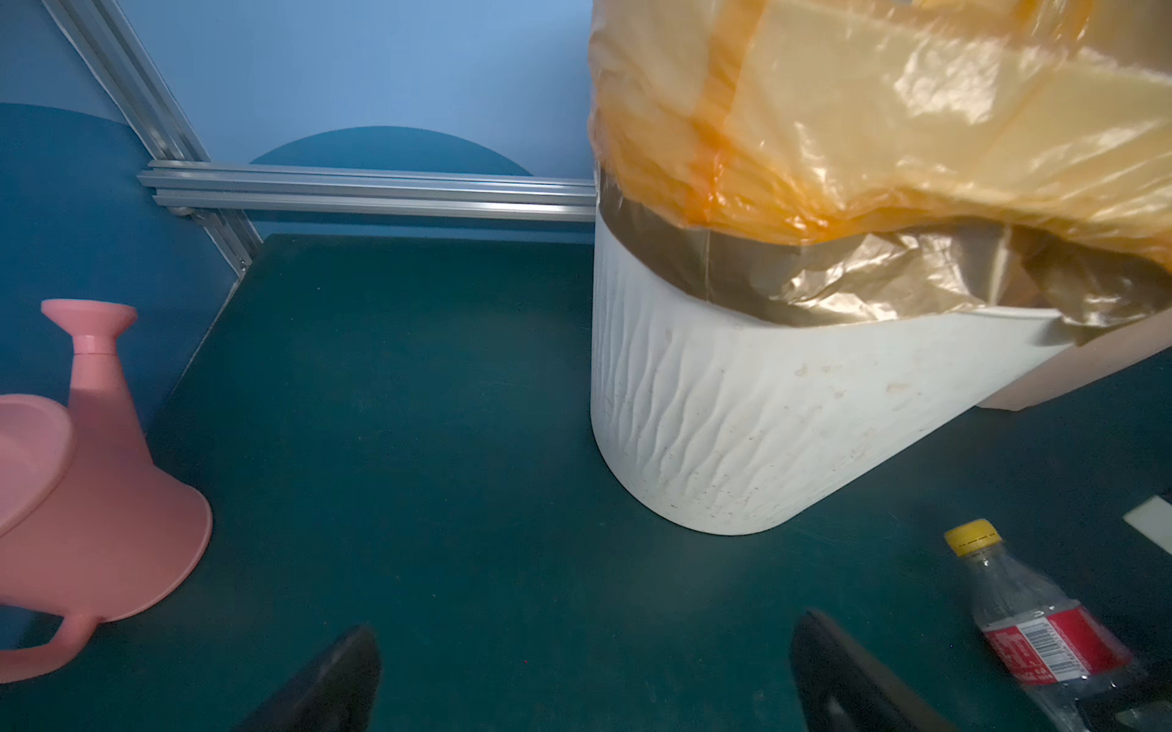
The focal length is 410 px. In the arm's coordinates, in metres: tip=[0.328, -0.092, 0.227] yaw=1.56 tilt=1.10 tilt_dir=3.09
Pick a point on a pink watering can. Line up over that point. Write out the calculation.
Pink watering can: at (104, 527)
Spot straight below the gripper: (547, 698)
Gap right in the picture ≈ -0.260 m
Gap up in the picture ≈ 0.076 m
Picture right, in the arm's axes = (cos(yaw), sin(yaw)) = (cos(1.56), sin(1.56)) = (0.011, 1.000)
Picture up, in the arm's axes = (-sin(yaw), cos(yaw)) = (-1.000, 0.011)
Move = gap right * picture right + gap up * picture up = -0.260 * (0.011, 1.000) + 0.076 * (-1.000, 0.011) = (-0.079, -0.259) m
Goal = tip + move = (0.328, -0.092) + (-0.079, -0.259) = (0.249, -0.351) m
Distance to move = sqrt((-0.079)^2 + (-0.259)^2) = 0.271 m
Lined up to begin with (within 0.02 m)? 0.271 >= 0.02, so no
